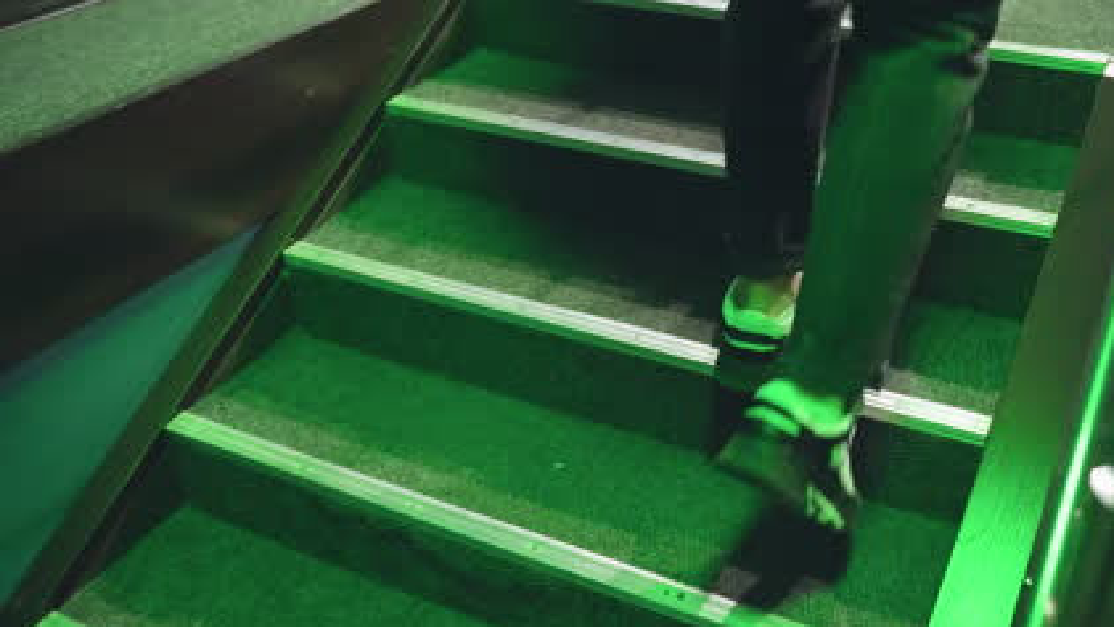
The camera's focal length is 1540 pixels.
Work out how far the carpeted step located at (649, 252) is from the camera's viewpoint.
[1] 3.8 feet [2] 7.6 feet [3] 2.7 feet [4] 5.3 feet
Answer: 2
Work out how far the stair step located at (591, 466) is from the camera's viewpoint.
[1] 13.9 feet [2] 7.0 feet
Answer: 2
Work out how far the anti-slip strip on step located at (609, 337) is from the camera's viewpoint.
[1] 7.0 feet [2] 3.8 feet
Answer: 1
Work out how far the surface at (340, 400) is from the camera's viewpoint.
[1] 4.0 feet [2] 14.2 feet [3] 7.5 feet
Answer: 3
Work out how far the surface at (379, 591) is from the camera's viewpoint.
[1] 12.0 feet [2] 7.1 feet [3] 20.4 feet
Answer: 2
